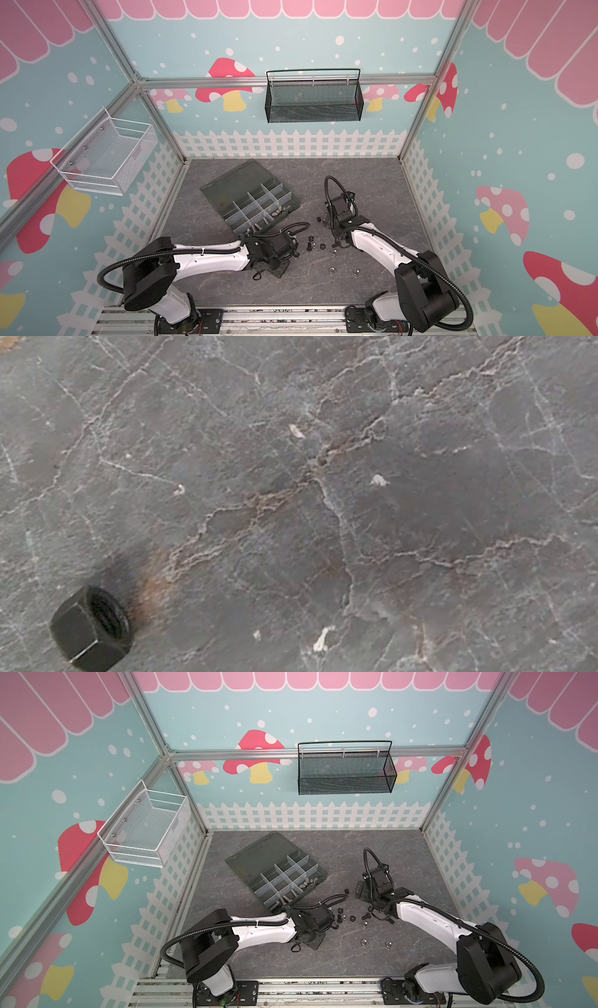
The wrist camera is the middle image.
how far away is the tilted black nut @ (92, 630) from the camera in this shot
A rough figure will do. 16 cm, roughly.
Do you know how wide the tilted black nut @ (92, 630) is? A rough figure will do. Something like 2 cm.
